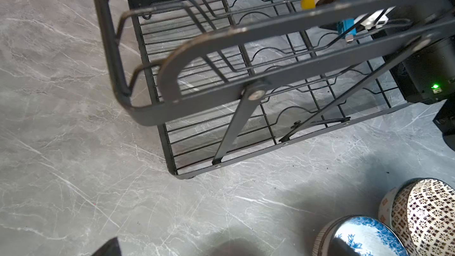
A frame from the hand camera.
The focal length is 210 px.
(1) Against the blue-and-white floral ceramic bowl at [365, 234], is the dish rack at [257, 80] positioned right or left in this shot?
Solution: Left.
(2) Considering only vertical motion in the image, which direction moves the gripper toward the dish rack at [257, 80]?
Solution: Up.
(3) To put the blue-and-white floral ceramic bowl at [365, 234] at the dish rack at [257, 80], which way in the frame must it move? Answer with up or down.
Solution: Up.
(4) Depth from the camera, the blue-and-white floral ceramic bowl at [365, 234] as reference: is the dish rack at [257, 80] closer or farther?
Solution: Closer.
